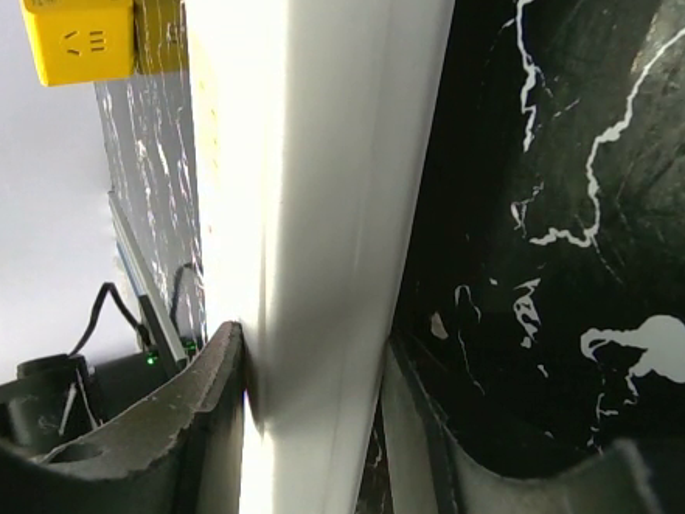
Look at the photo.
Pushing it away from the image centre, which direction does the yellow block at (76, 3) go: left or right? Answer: Left.
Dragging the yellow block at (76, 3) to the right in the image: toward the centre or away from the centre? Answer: Toward the centre.
